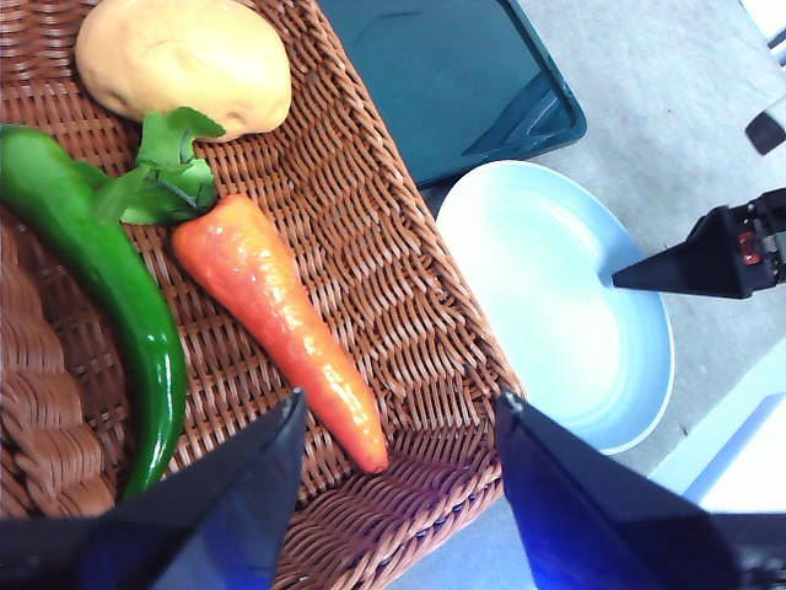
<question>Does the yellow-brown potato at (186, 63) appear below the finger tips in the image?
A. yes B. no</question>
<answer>B.</answer>
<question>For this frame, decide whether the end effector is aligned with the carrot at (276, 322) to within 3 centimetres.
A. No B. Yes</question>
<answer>A.</answer>
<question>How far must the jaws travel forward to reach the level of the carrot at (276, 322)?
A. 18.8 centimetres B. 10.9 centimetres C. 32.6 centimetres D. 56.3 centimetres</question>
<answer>B.</answer>
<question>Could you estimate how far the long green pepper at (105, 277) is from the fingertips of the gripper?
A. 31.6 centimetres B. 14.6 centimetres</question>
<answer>B.</answer>
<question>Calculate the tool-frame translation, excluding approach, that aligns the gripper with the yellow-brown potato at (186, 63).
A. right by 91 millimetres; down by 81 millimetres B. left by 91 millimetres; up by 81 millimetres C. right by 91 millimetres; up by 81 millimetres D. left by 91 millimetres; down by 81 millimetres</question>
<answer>B.</answer>
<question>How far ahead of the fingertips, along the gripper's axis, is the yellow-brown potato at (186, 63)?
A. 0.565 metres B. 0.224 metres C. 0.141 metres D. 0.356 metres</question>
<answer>C.</answer>
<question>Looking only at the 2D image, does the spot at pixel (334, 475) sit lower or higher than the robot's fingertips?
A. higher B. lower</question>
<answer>B.</answer>
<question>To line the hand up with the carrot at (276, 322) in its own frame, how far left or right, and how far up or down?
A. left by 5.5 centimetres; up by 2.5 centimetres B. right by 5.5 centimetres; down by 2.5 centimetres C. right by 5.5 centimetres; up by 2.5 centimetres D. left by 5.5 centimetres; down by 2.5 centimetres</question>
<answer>D.</answer>
